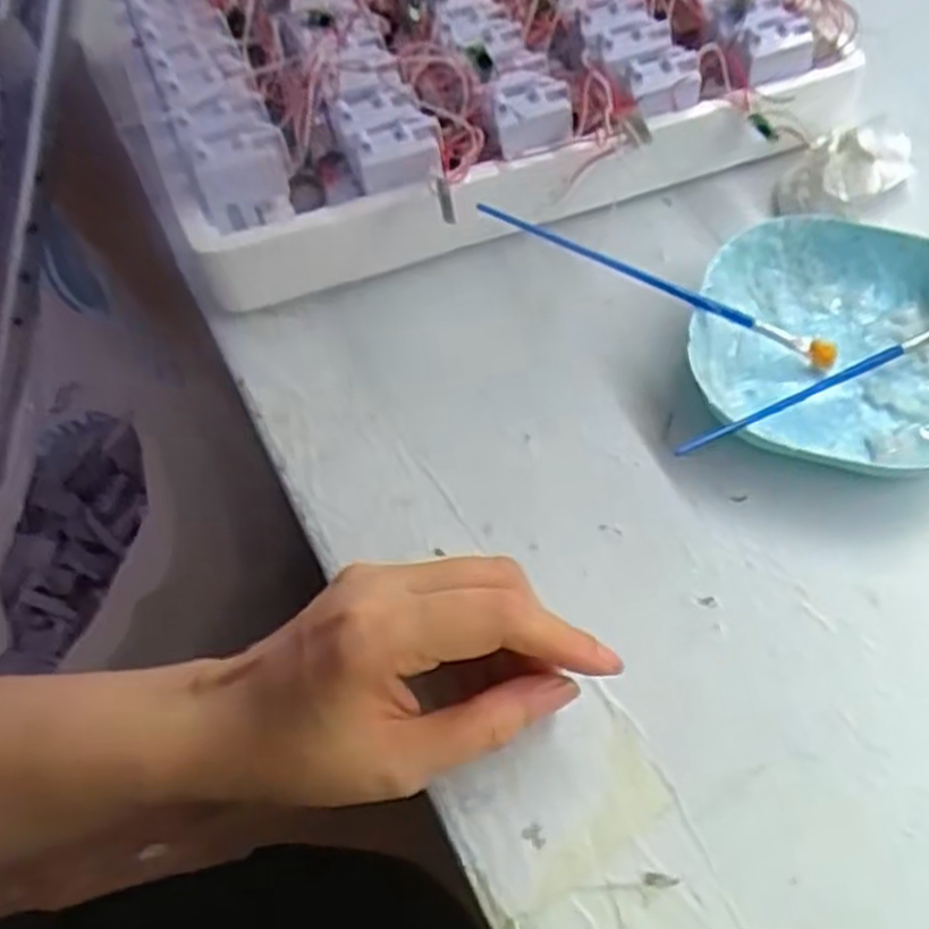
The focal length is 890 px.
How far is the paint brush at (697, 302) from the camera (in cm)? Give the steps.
Edges: (478, 201), (832, 366)
Actual size parallel to the image plane: about 16.6 cm
Size in pixels = sqrt((832 - 478)^2 + (366 - 201)^2) = 391 px
Depth = focal length * actual size / size in pixels = 890 * 16.6 / 391 = 37.8 cm
